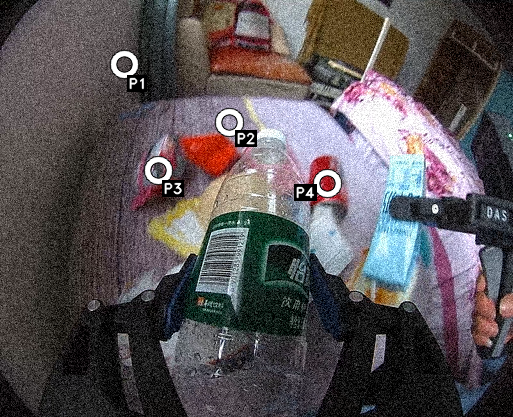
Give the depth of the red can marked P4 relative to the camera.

Looks like 10.1 inches.

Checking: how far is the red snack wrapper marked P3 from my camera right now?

About 8.1 inches.

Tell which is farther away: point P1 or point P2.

That's point P1.

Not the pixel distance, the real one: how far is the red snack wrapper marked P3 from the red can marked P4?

Just about 8.5 inches.

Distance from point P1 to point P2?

Estimated: 24.5 inches.

